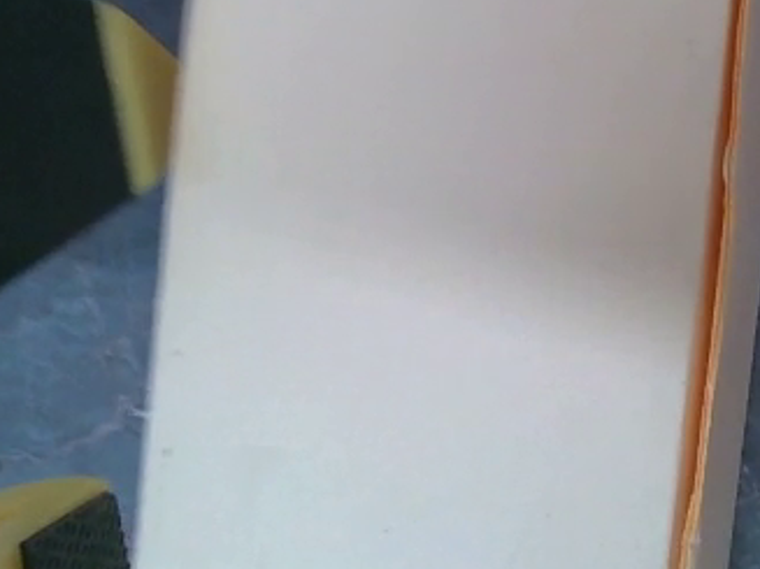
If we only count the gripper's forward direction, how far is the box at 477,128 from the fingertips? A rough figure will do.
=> About 6cm
